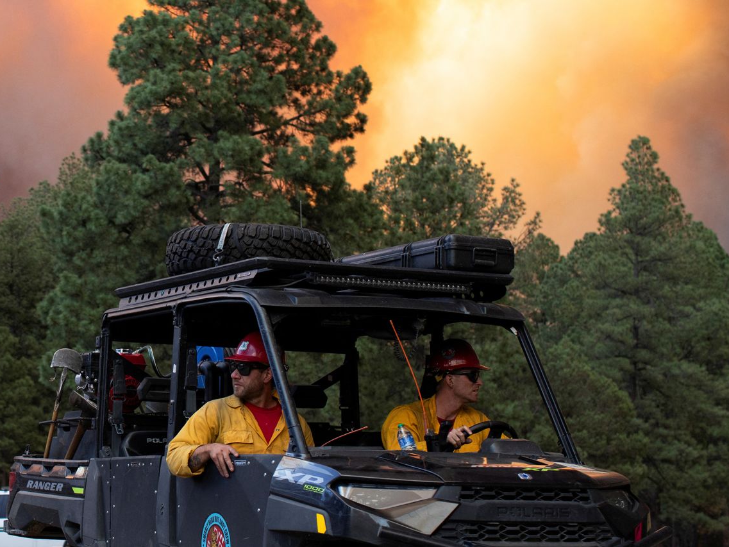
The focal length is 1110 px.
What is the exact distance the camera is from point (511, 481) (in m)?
4.93

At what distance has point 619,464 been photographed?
3491 cm

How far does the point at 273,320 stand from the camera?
542 cm

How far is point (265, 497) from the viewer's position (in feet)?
16.6

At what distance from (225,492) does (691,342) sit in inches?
1511

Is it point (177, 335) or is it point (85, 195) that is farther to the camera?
point (85, 195)

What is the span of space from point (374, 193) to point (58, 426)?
79.8 ft

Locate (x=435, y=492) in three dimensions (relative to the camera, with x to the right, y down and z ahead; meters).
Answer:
(0.31, 0.95, 4.80)

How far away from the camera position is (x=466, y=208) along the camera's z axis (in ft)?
91.0

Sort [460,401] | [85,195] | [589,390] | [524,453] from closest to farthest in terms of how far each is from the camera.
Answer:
[524,453] → [460,401] → [85,195] → [589,390]

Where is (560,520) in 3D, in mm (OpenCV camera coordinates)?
(887, 1117, 5019)

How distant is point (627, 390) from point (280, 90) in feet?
69.7

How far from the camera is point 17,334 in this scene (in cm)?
4010

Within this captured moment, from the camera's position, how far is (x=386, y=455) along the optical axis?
5275 mm

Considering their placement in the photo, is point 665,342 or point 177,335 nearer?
point 177,335

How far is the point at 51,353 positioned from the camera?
23267mm

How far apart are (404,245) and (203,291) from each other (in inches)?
53.3

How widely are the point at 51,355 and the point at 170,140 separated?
5.57 m

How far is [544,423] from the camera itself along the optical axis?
2868 cm

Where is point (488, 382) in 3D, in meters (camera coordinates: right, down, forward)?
(2.74, 2.41, 24.55)

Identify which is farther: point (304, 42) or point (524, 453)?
point (304, 42)

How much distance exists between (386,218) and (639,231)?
18288mm

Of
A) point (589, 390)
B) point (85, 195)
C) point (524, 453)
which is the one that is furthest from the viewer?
point (589, 390)
